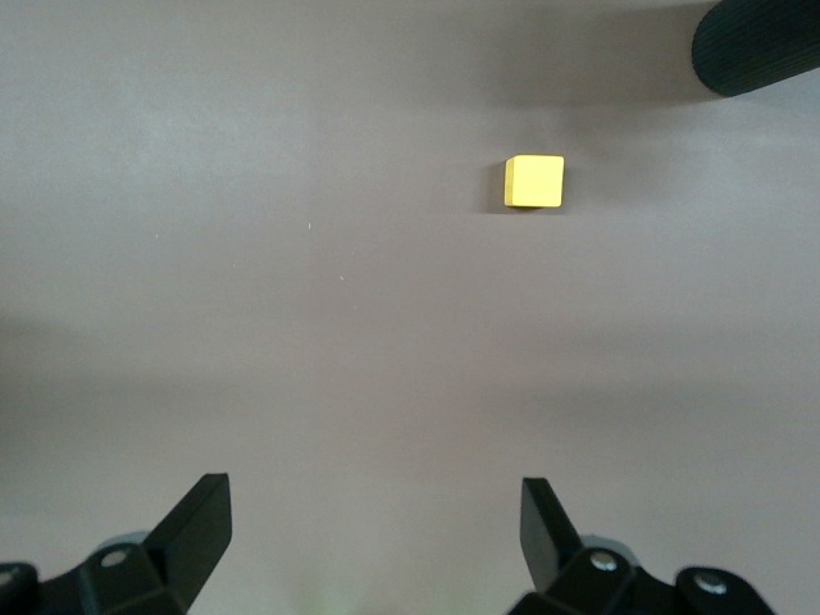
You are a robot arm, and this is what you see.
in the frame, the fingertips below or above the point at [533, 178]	below
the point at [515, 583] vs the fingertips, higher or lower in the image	lower
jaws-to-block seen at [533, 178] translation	13 cm to the right, then 15 cm up, then 35 cm forward
